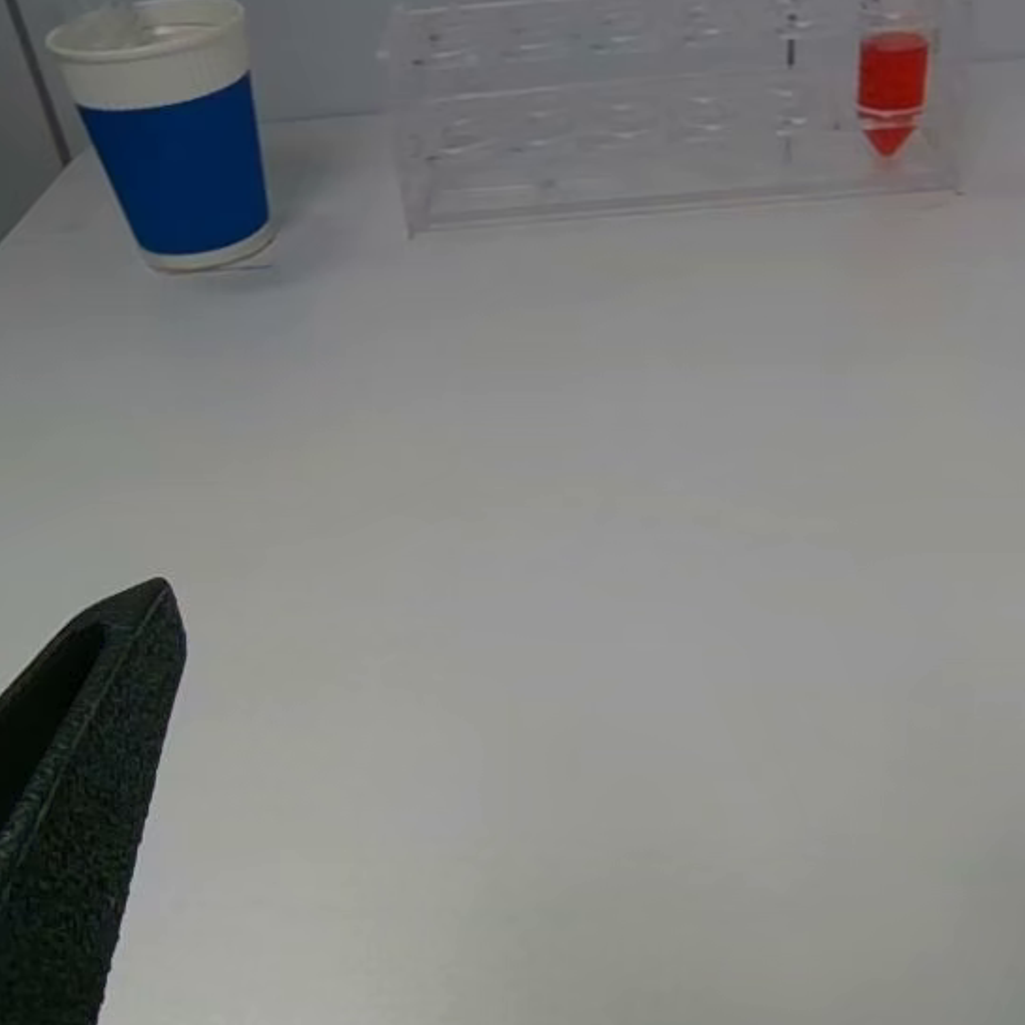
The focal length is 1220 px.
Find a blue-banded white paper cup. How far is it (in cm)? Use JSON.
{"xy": [158, 85], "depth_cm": 47.4}
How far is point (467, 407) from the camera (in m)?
0.422
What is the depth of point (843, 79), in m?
0.535
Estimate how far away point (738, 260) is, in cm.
49.5
